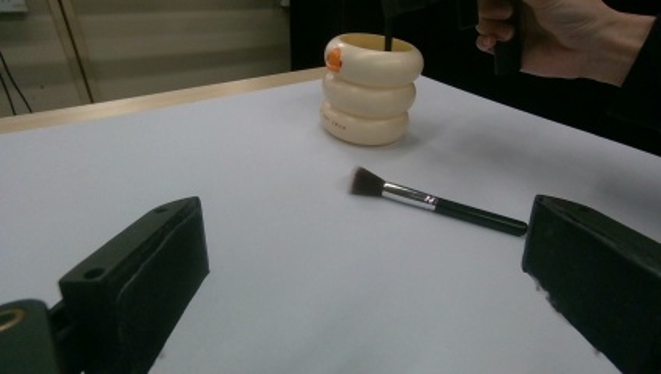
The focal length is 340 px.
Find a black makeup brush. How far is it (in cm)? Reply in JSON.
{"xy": [370, 186], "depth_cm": 28.7}
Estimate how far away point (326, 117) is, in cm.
36.9
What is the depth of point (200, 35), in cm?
148.5
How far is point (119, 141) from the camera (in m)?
0.324
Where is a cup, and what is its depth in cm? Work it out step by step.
Location: (370, 77)
Opposite edges: (323, 85), (415, 93)
Size in the image = sqrt((415 - 323)^2 + (93 - 85)^2) = 92 px
True size ≈ 9.5 cm
Distance from the camera = focal length * true size / size in the image = 340 * 9.5 / 92 = 35.1 cm
